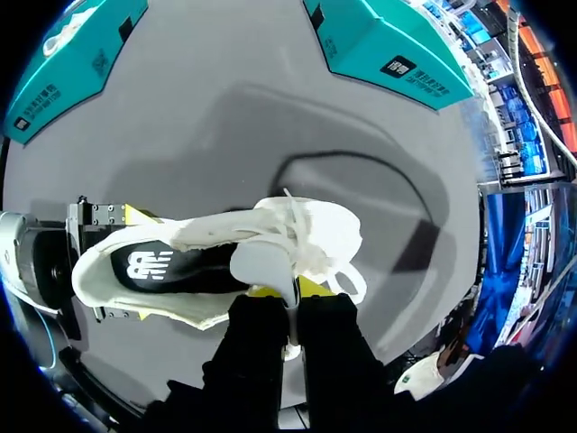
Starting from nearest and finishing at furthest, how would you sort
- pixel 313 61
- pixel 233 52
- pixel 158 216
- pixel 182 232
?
pixel 182 232 < pixel 158 216 < pixel 233 52 < pixel 313 61

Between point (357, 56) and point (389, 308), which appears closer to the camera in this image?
point (357, 56)

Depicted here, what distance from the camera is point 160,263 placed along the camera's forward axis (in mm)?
149

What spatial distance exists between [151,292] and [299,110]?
29.2cm

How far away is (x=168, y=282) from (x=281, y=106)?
25.5 cm

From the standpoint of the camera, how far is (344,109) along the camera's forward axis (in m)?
0.269

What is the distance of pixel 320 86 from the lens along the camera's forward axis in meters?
0.258

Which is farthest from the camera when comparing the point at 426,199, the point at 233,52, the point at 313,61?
the point at 426,199

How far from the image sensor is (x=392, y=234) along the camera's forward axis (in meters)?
0.289

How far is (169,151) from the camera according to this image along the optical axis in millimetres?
193

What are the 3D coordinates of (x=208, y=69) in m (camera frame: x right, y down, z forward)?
(-0.123, -0.203, 0.206)

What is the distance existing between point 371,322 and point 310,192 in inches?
9.98

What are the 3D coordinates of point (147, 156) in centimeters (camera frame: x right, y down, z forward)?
(-18.2, -6.4, 18.3)

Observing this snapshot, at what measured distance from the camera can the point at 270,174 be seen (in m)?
0.231

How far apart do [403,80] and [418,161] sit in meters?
0.170

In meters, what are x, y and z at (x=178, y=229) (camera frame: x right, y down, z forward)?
(-0.098, 0.019, 0.144)

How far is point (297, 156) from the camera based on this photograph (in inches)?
9.53

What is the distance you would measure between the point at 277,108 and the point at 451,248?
1.682ft

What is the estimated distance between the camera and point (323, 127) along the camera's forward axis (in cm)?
25.6

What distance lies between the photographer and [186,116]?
0.199 m

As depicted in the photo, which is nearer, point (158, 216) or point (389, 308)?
point (158, 216)

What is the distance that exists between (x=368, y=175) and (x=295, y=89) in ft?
0.561

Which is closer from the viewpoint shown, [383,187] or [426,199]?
[383,187]
